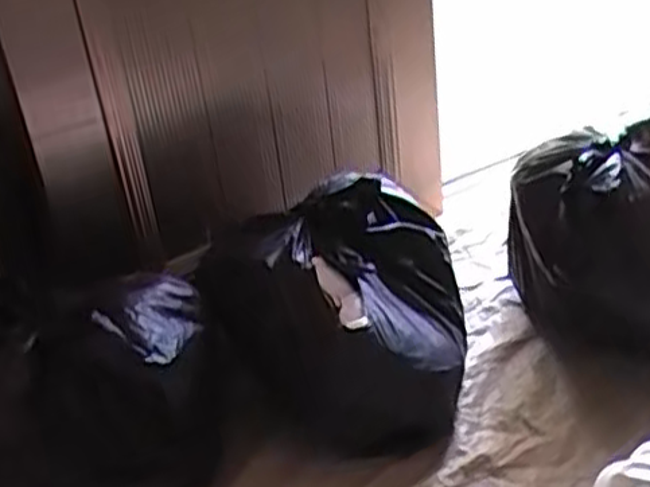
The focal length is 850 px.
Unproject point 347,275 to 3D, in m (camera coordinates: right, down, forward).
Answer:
(0.031, 0.042, 1.135)

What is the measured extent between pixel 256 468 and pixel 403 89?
80.9cm

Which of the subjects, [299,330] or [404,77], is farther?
[404,77]

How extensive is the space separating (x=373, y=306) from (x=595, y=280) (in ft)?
1.085

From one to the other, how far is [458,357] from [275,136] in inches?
22.86

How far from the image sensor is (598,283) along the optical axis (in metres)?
1.195

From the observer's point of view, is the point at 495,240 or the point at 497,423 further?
the point at 495,240

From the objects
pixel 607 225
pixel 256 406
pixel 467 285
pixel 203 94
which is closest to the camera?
pixel 256 406

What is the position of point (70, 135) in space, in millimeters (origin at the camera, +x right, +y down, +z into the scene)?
(-343, -146, 1164)

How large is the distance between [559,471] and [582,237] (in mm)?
323

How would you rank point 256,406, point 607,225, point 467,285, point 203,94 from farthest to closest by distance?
point 467,285 → point 203,94 → point 607,225 → point 256,406

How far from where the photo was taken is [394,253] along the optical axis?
3.949 ft

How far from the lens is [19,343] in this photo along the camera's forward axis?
0.917 metres

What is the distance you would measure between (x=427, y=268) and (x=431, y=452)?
26.8 cm

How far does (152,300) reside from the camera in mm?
1022

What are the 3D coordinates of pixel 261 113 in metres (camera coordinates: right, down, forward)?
(-0.111, -0.229, 1.510)

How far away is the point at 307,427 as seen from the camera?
1.086 meters

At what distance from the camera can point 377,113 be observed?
159.2 cm

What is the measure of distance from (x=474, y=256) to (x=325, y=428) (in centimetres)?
62.4

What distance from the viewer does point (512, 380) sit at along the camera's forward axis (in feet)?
4.198

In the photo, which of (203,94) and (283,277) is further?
(203,94)

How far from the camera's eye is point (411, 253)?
1.225m

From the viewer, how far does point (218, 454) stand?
1041 mm
